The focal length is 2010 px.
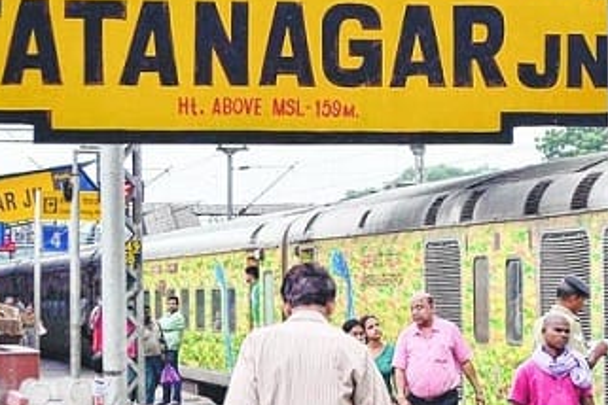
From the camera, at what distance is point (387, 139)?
8.82 meters

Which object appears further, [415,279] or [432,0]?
[415,279]

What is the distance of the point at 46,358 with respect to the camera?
50708 millimetres

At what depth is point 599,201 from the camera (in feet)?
54.2

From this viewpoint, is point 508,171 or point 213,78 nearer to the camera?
point 213,78

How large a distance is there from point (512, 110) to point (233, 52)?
1255 mm

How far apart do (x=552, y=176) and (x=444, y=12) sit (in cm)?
960

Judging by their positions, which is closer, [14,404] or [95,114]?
[95,114]

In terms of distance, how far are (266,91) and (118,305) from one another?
1.75 m

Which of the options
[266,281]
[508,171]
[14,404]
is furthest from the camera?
[266,281]

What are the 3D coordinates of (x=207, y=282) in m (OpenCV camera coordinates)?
(-1.66, 1.38, 34.67)

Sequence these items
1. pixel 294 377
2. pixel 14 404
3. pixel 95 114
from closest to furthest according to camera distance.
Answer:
1. pixel 294 377
2. pixel 95 114
3. pixel 14 404

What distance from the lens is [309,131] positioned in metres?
8.84

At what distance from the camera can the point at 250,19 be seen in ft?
28.9

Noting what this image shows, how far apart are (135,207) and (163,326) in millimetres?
15299

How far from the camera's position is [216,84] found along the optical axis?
8801mm

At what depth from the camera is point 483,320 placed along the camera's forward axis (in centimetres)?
1982

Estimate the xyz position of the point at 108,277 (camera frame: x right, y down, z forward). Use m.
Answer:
(-0.96, 0.37, 10.02)

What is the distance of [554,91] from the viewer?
8.95 meters

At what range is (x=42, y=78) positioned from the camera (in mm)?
8714

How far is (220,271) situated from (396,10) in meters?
24.7

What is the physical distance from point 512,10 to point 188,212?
58.5m

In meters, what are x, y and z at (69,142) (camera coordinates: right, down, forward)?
(-1.00, -0.25, 8.66)
